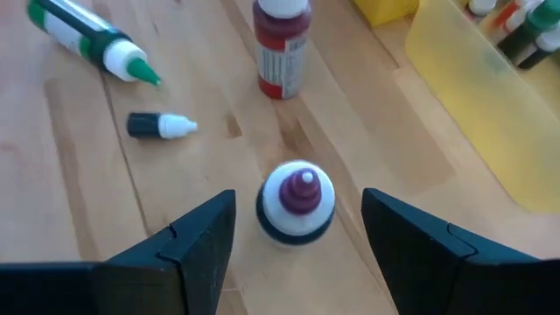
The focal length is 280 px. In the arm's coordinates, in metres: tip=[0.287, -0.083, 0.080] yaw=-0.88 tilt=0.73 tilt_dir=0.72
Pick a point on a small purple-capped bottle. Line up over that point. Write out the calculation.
Small purple-capped bottle: at (297, 200)
Where the gripper would land: (305, 203)
Offset right in the image ≈ -0.003 m
Offset up in the image ≈ -0.001 m
Image right, in the arm's axes = (cos(yaw), sin(yaw)) = (cos(-0.88), sin(-0.88)) = (0.637, -0.771)
Image up, in the arm's axes = (-sin(yaw), cos(yaw)) = (0.771, 0.637)
Move = offset right × image right + offset up × image up = -0.003 × (0.637, -0.771) + (-0.001) × (0.771, 0.637) = (-0.003, 0.002) m
Goal = tip + move = (0.287, -0.083) + (-0.003, 0.002) = (0.284, -0.081) m
Distance to move = √((-0.003)² + 0.002²) = 0.004 m
Lined up to begin with (within 0.02 m)? 0.004 < 0.02, so yes
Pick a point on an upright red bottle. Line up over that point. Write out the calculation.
Upright red bottle: at (282, 44)
Where the gripper would land: (305, 203)
Offset right in the image ≈ -0.009 m
Offset up in the image ≈ 0.098 m
Image right, in the arm's axes = (cos(yaw), sin(yaw)) = (cos(-0.88), sin(-0.88)) = (0.637, -0.771)
Image up, in the arm's axes = (-sin(yaw), cos(yaw)) = (0.771, 0.637)
Move = offset right × image right + offset up × image up = -0.009 × (0.637, -0.771) + 0.098 × (0.771, 0.637) = (0.070, 0.069) m
Goal = tip + move = (0.287, -0.083) + (0.070, 0.069) = (0.357, -0.014) m
Distance to move = √(0.070² + 0.069²) = 0.098 m
Lined up to begin with (within 0.02 m)? 0.098 ≥ 0.02, so no
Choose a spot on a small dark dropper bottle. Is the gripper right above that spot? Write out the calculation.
Small dark dropper bottle: at (162, 125)
Where the gripper would land: (305, 203)
Offset right in the image ≈ -0.095 m
Offset up in the image ≈ 0.069 m
Image right, in the arm's axes = (cos(yaw), sin(yaw)) = (cos(-0.88), sin(-0.88)) = (0.637, -0.771)
Image up, in the arm's axes = (-sin(yaw), cos(yaw)) = (0.771, 0.637)
Move = offset right × image right + offset up × image up = -0.095 × (0.637, -0.771) + 0.069 × (0.771, 0.637) = (-0.007, 0.117) m
Goal = tip + move = (0.287, -0.083) + (-0.007, 0.117) = (0.280, 0.034) m
Distance to move = √((-0.007)² + 0.117²) = 0.117 m
Lined up (within 0.02 m)? 0.117 ≥ 0.02, so no
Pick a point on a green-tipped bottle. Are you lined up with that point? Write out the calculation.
Green-tipped bottle: at (87, 39)
Where the gripper would land: (305, 203)
Offset right in the image ≈ -0.149 m
Offset up in the image ≈ 0.129 m
Image right, in the arm's axes = (cos(yaw), sin(yaw)) = (cos(-0.88), sin(-0.88)) = (0.637, -0.771)
Image up, in the arm's axes = (-sin(yaw), cos(yaw)) = (0.771, 0.637)
Move = offset right × image right + offset up × image up = -0.149 × (0.637, -0.771) + 0.129 × (0.771, 0.637) = (0.005, 0.197) m
Goal = tip + move = (0.287, -0.083) + (0.005, 0.197) = (0.292, 0.114) m
Distance to move = √(0.005² + 0.197²) = 0.197 m
Lined up (within 0.02 m)? 0.197 ≥ 0.02, so no
